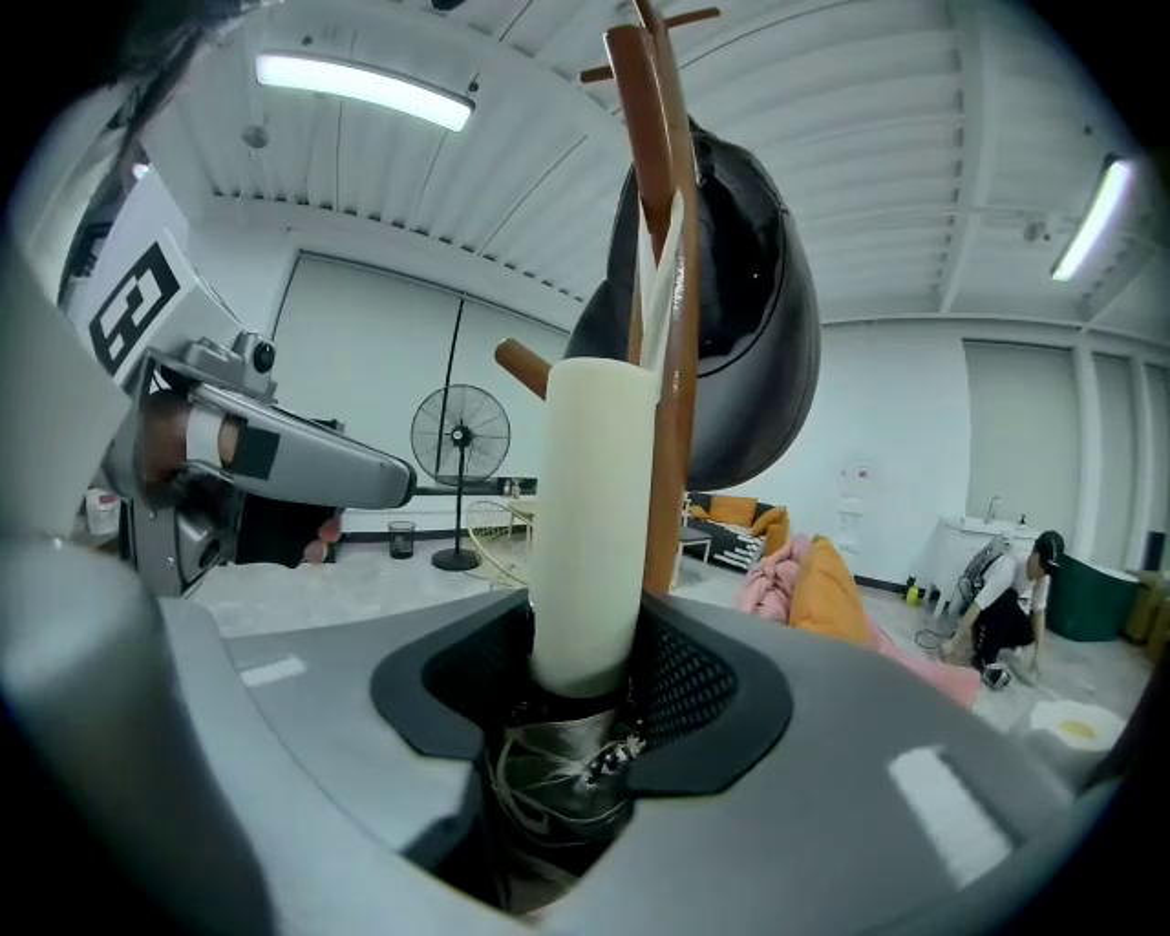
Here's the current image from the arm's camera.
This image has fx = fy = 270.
> width of the umbrella at (x=591, y=520)?
(A) 26 mm (B) 38 mm
(B) 38 mm
